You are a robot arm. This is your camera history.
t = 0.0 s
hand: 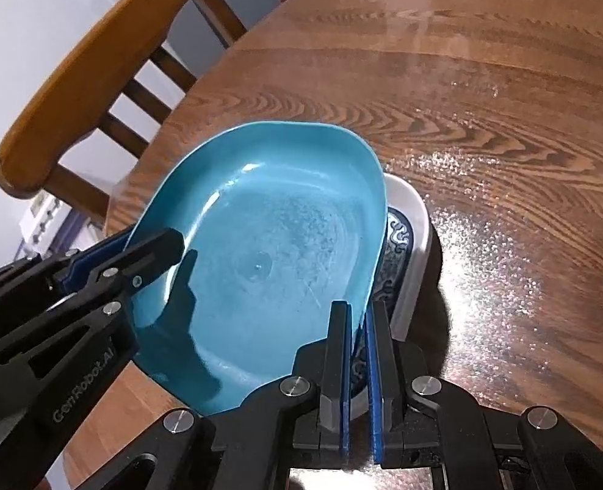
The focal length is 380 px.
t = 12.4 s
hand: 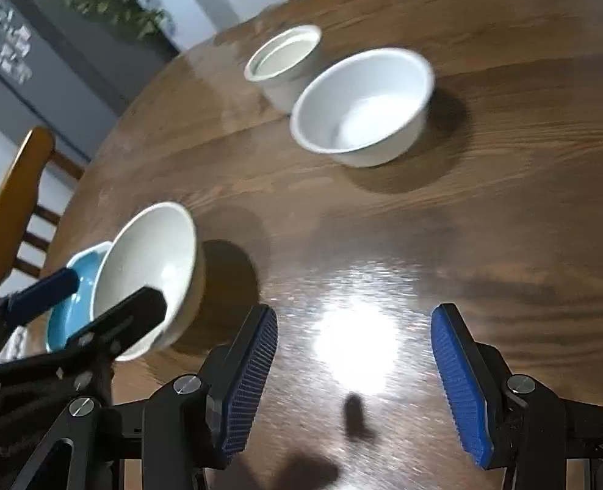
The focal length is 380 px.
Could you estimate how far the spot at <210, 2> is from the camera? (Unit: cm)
124.9
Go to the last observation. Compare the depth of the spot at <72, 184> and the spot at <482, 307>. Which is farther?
spot at <72, 184>
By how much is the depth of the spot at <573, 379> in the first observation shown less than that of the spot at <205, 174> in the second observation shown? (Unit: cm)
26.7
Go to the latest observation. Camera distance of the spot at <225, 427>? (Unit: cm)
7.6
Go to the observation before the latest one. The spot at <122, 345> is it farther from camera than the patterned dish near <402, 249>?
no
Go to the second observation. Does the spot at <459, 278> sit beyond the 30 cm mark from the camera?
no
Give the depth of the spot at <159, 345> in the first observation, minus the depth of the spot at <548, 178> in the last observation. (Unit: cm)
-5.3
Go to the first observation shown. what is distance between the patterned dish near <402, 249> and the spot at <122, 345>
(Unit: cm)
13.4
